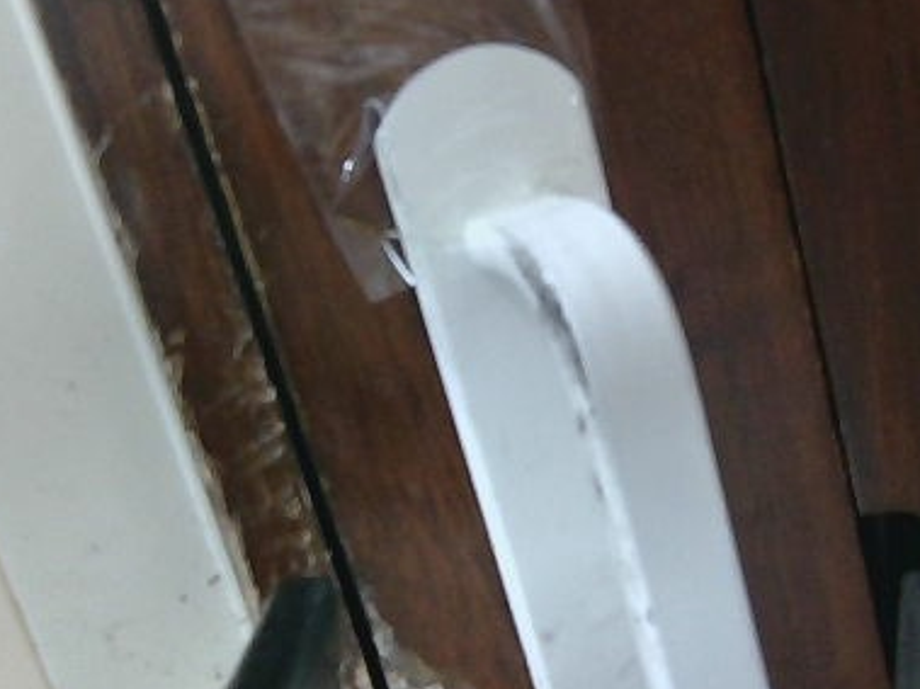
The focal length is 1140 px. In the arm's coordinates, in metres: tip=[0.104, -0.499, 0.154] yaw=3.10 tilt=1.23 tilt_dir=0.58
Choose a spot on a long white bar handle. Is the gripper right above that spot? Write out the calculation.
Long white bar handle: at (554, 333)
Spot straight below the gripper: (616, 593)
Offset right in the image ~ -0.008 m
Offset up in the image ~ 0.047 m
Image right, in the arm's axes = (cos(yaw), sin(yaw)) = (cos(3.10), sin(3.10)) = (-0.999, 0.042)
Image up, in the arm's axes = (-sin(yaw), cos(yaw)) = (-0.042, -0.999)
Move = offset right * image right + offset up * image up = -0.008 * (-0.999, 0.042) + 0.047 * (-0.042, -0.999) = (0.006, -0.047) m
New position = tip + move = (0.104, -0.499) + (0.006, -0.047) = (0.110, -0.546) m
Distance to move = sqrt(0.006**2 + (-0.047)**2) = 0.047 m
Lined up (within 0.02 m)? 0.047 >= 0.02, so no
